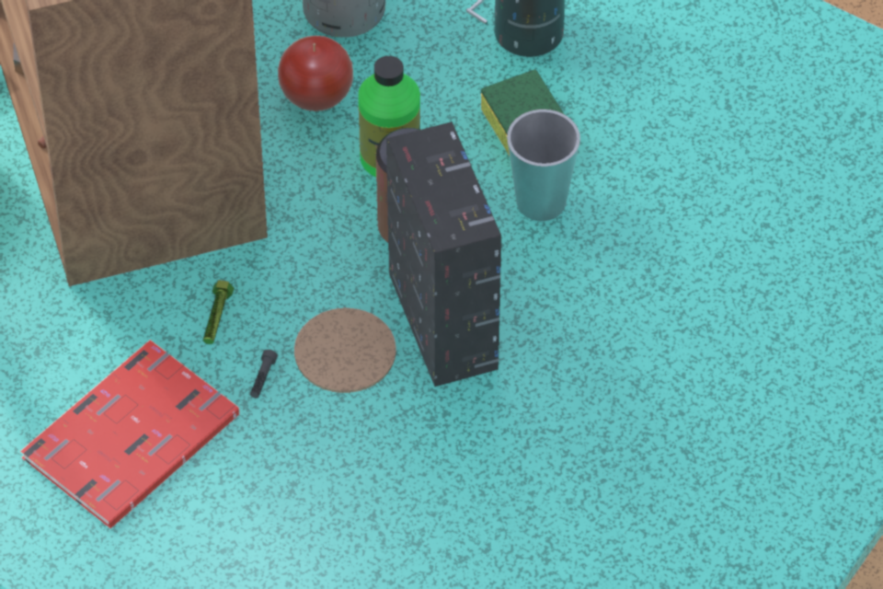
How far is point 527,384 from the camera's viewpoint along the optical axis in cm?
343.2

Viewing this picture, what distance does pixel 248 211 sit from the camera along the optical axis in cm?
349.6

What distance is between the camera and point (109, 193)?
11.178 ft

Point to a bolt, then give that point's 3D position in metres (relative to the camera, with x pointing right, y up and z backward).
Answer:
(263, 372), at (-0.175, -0.076, -3.426)

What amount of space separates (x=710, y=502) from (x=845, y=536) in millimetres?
133

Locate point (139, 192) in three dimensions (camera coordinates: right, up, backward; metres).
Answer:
(-0.296, 0.100, -3.420)

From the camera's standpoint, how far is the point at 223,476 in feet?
11.05

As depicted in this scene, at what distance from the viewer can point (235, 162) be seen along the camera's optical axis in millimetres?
3428

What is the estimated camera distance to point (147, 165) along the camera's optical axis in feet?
11.12

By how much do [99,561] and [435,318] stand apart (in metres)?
0.39

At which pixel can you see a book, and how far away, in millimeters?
[130,433], 3383 millimeters

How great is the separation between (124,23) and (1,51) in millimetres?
484

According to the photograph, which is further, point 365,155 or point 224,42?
point 365,155

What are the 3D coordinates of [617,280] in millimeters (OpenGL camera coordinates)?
(177, 14, -3508)

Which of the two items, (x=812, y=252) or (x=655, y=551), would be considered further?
(x=812, y=252)

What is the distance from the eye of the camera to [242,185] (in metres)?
3.46

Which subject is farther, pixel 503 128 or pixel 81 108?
pixel 503 128

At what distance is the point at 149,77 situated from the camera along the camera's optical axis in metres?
3.29

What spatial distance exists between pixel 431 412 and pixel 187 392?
240mm
